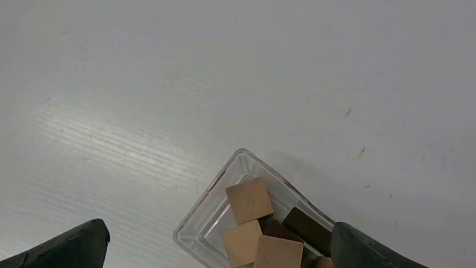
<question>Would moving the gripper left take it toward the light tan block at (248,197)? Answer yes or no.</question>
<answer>no</answer>
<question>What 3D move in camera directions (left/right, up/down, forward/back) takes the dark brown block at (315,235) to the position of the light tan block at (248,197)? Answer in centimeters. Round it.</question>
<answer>left 5 cm, then up 3 cm, then forward 1 cm</answer>
